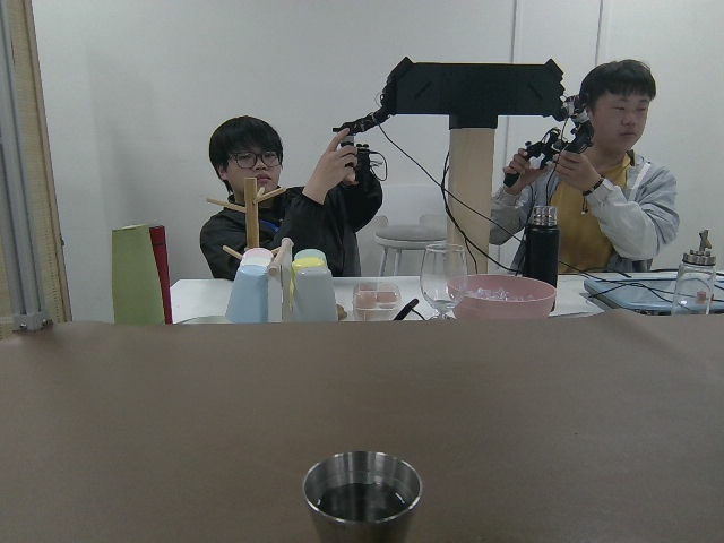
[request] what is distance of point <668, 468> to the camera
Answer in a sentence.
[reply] From the viewpoint of this photo, point <668, 468> is 0.413 m away.
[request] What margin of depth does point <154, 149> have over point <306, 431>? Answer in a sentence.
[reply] Subtracting the depth of point <306, 431> from that of point <154, 149> gives 1.992 m.
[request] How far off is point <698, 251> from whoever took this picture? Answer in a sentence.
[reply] In camera coordinates, point <698, 251> has a depth of 0.933 m.
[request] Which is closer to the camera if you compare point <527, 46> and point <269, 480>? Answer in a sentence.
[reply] Between point <527, 46> and point <269, 480>, the one that comes first in depth is point <269, 480>.
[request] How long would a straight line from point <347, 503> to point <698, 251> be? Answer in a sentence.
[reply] Measured point to point, point <347, 503> and point <698, 251> are 0.938 m apart.
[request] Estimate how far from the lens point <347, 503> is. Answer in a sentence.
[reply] The depth of point <347, 503> is 0.229 m.
